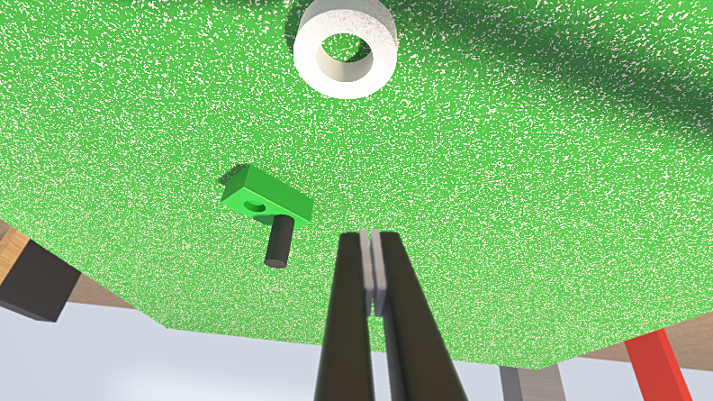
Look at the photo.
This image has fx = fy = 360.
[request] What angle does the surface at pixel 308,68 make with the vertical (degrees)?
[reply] Roughly 90 deg
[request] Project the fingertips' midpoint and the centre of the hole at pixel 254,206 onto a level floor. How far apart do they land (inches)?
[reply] Roughly 8.1 in
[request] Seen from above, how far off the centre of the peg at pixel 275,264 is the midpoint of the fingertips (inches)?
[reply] Roughly 8.4 in
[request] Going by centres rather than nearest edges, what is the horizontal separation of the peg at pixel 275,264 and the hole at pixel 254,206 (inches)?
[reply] Roughly 1.3 in
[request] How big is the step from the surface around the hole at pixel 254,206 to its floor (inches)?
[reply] Roughly 0.3 in
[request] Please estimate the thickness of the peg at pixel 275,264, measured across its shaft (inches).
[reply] Roughly 0.8 in
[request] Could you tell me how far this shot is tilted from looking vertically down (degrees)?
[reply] Roughly 57 deg
